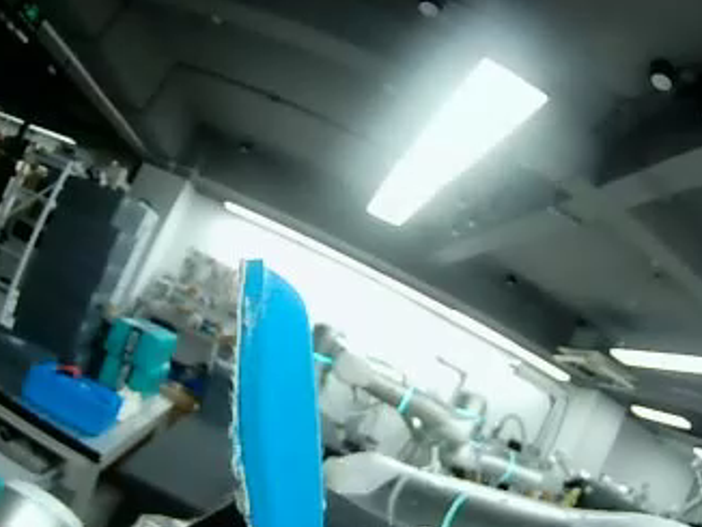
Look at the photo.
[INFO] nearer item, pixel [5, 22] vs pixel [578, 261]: pixel [5, 22]
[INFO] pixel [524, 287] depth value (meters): 6.32
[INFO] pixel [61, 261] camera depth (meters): 1.58
